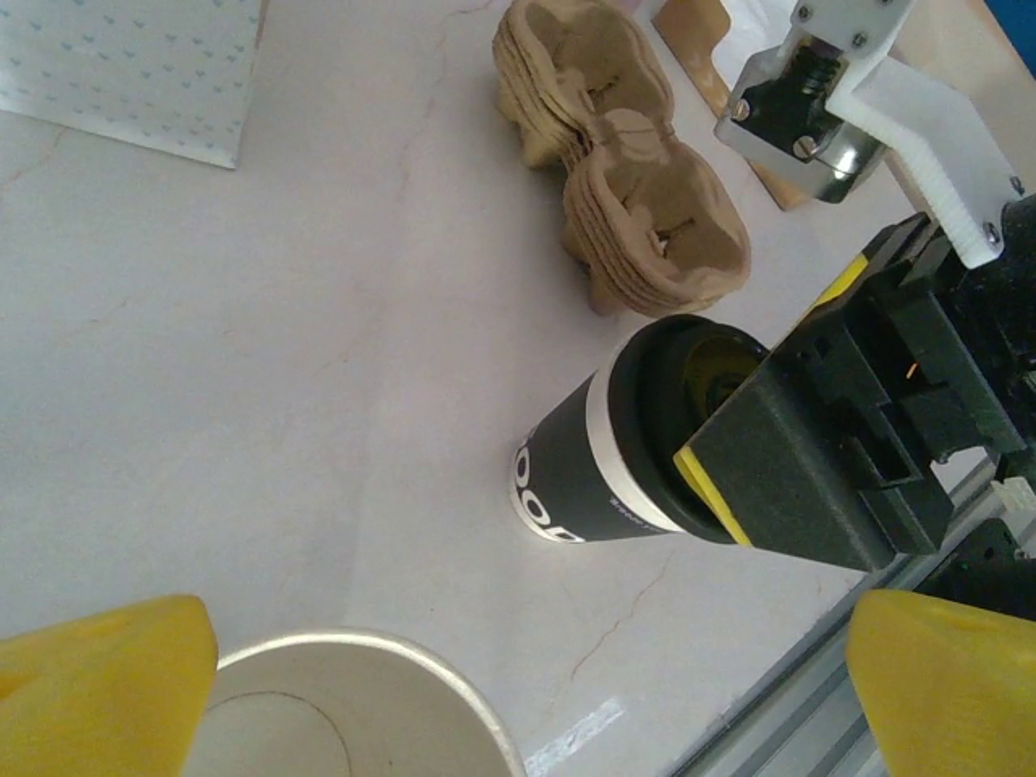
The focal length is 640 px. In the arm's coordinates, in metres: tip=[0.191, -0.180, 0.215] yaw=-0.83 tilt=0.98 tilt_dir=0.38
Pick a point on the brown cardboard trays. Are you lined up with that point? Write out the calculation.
Brown cardboard trays: at (624, 178)
Where the gripper would land if it went straight down: (296, 665)
Error right in the picture ~ 0.139 m
Error up in the picture ~ 0.265 m
Picture right, in the arm's axes = (cos(yaw), sin(yaw)) = (cos(-0.83), sin(-0.83)) = (0.675, -0.738)
Picture up, in the arm's axes = (-sin(yaw), cos(yaw)) = (0.738, 0.675)
Move = error right * picture right + error up * picture up = 0.139 * (0.675, -0.738) + 0.265 * (0.738, 0.675) = (0.289, 0.076) m
New position = tip + move = (0.191, -0.180) + (0.289, 0.076) = (0.480, -0.104) m
Length of the move = sqrt(0.289**2 + 0.076**2) = 0.299 m
Lined up (within 0.02 m)? 0.299 >= 0.02, so no
